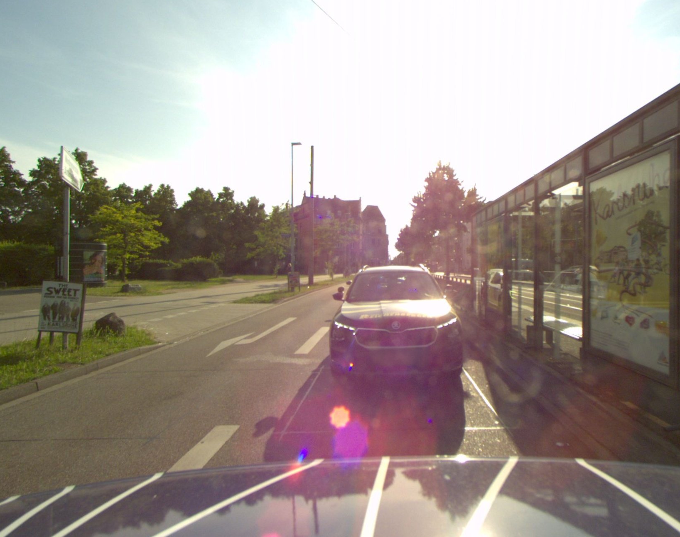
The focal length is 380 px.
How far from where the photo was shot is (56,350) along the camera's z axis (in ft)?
25.4

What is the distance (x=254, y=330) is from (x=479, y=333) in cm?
587

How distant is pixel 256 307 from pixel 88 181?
121 ft

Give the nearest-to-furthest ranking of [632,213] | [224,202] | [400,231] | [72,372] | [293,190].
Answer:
[632,213] → [72,372] → [293,190] → [400,231] → [224,202]

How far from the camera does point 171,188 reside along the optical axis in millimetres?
52523

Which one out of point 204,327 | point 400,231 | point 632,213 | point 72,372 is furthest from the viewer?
point 400,231

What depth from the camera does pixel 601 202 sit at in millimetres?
3369

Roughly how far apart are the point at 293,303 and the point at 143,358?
10218mm

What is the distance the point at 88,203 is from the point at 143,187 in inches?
546

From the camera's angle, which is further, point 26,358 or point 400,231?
point 400,231

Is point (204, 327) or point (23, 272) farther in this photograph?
point (23, 272)

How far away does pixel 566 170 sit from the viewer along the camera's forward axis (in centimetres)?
404

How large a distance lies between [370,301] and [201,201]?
51.3 m

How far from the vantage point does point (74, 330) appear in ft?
23.2

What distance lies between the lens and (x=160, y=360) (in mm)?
7565

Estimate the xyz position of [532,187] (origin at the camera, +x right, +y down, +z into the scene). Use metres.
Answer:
(2.78, -1.16, 5.10)

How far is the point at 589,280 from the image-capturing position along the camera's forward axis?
3567 millimetres

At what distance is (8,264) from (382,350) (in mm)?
28611

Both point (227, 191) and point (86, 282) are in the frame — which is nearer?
point (86, 282)

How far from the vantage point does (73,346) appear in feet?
26.0

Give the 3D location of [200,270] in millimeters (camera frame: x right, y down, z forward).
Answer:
(-12134, 205, 36029)

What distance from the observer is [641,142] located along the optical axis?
277cm

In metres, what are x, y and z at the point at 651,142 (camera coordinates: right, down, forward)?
(2.48, -1.00, 2.69)
